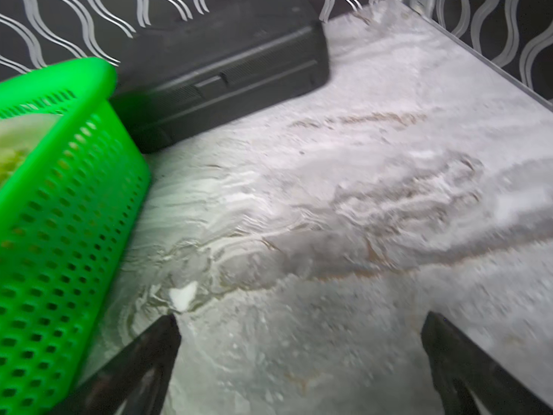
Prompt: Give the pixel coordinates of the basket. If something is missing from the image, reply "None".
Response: (x=31, y=239)

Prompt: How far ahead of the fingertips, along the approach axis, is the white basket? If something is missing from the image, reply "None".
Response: None

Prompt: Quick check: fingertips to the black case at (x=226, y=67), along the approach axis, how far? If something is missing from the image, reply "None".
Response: about 19.4 centimeters

